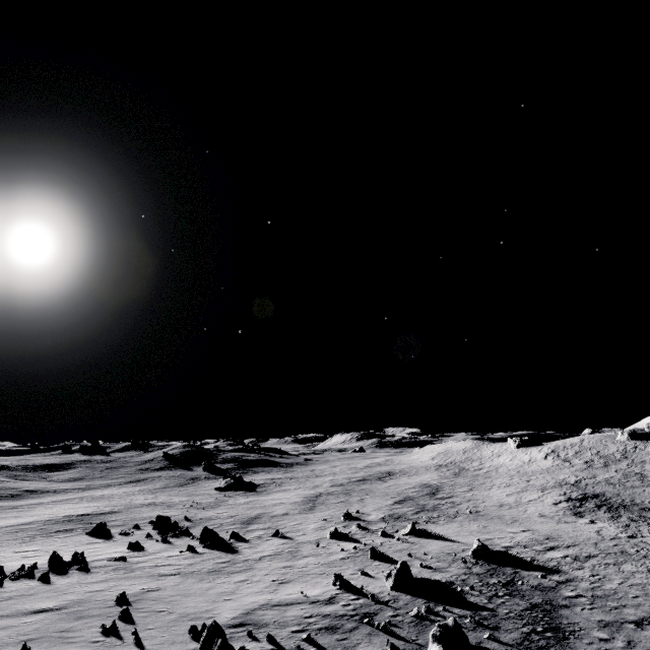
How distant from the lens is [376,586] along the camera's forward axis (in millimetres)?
17656

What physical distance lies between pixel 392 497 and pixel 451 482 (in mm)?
15422

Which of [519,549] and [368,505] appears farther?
[368,505]

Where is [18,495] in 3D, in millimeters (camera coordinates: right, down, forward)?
(-57738, 32077, 61281)

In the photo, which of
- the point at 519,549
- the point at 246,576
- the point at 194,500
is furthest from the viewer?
the point at 194,500

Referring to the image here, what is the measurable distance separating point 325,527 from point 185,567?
1517cm

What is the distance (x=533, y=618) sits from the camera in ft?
47.0

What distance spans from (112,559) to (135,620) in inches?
507

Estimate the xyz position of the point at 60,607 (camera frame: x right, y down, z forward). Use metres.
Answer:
(-11.10, 11.87, 13.64)

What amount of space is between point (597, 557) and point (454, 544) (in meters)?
8.95

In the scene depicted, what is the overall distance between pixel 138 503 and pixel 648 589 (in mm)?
58616

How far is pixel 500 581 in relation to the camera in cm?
1795

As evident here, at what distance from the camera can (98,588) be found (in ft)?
53.5

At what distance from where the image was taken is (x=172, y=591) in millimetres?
16078

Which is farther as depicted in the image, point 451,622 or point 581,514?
point 581,514

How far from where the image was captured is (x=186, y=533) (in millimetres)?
30828

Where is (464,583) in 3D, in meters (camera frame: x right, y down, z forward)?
(7.72, 14.29, 17.97)

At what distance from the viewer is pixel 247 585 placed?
1728 cm

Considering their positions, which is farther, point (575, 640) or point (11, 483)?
point (11, 483)

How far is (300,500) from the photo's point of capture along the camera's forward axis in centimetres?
4853

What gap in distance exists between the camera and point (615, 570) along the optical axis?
19422mm

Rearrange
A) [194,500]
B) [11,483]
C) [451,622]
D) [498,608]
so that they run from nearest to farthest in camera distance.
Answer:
[451,622] → [498,608] → [194,500] → [11,483]

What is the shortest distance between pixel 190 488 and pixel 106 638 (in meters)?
65.7
